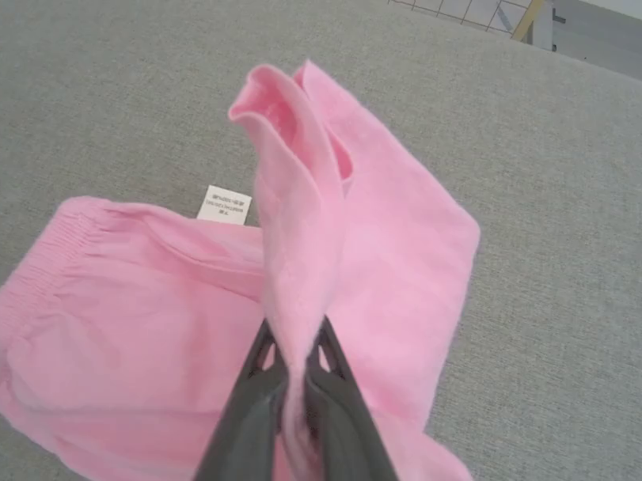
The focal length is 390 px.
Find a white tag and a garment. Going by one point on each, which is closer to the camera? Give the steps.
White tag: at (225, 205), depth ≈ 22.8 cm
Garment: at (131, 332), depth ≈ 18.0 cm
Compare the depths: 18.0 < 22.8
Closer to the camera: garment
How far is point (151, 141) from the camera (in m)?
0.25
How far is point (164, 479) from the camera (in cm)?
17.3
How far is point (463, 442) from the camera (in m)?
0.19
